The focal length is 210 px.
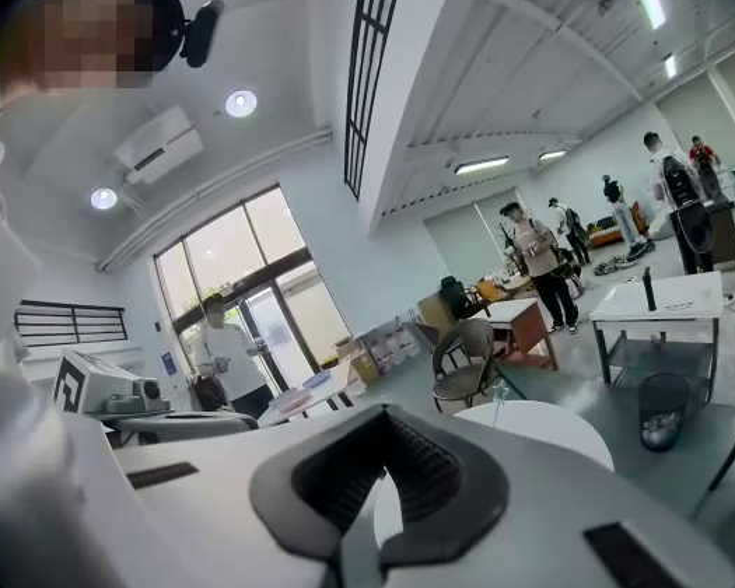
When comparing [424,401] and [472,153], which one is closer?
[424,401]

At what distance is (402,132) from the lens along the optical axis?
167.1 centimetres

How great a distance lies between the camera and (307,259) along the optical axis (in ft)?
14.244

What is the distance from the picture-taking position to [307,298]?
14.041 ft

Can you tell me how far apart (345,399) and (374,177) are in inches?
102.24

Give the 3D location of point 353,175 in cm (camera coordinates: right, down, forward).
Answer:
(-28.9, -220.5, 368.2)

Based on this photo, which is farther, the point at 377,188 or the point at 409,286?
the point at 409,286

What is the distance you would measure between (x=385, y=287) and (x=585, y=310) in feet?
10.999

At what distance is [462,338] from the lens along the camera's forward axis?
1.407m

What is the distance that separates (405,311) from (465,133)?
3043 millimetres

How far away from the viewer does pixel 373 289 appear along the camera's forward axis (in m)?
4.114

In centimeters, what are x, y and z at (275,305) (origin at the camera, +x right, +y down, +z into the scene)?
(-190.4, 23.5, 421.3)

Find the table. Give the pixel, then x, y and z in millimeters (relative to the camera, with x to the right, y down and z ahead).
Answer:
(549,437), at (394, 317, 308)

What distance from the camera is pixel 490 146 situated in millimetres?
2784

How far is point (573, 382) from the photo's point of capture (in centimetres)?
102.0

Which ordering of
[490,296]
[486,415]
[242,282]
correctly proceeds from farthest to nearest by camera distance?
[242,282]
[490,296]
[486,415]

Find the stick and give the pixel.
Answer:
(500, 389)

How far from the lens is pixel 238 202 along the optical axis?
428.0 centimetres

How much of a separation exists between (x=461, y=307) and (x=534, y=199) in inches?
146.14
